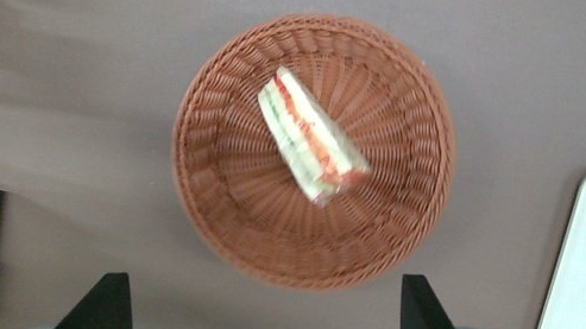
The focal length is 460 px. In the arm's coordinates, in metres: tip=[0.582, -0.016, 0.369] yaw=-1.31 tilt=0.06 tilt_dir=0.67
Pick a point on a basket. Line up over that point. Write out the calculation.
Basket: pixel (246, 204)
Where the gripper would land: (295, 157)
Error right in the picture ≈ -0.060 m
Error up in the picture ≈ -0.071 m
Picture right, in the arm's axes = (cos(yaw), sin(yaw)) = (cos(-1.31), sin(-1.31)) = (0.258, -0.966)
Picture up, in the arm's axes = (-sin(yaw), cos(yaw)) = (0.966, 0.258)
Move = error right × picture right + error up × picture up = -0.060 × (0.258, -0.966) + (-0.071) × (0.966, 0.258) = (-0.084, 0.040) m
Goal = tip + move = (0.582, -0.016) + (-0.084, 0.040) = (0.498, 0.024) m
Length of the move = √((-0.084)² + 0.040²) = 0.093 m
Lined up to begin with (within 0.02 m)? 0.093 ≥ 0.02, so no
